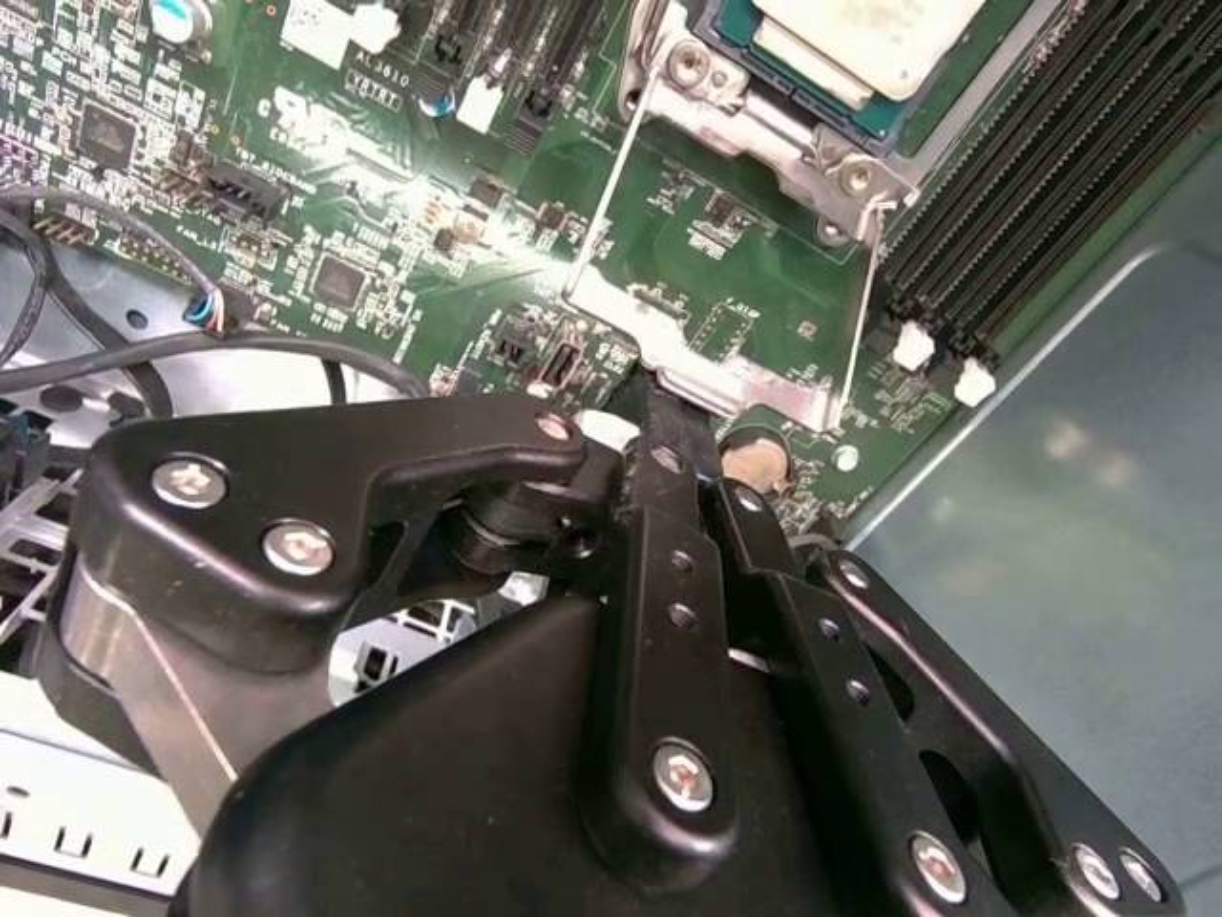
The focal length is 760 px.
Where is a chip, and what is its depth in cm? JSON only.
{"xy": [107, 134], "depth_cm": 17.1}
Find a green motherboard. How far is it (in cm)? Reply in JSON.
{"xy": [396, 230], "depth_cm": 18.4}
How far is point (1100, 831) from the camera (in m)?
0.087
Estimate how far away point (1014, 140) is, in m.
0.169
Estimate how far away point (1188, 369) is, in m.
0.157
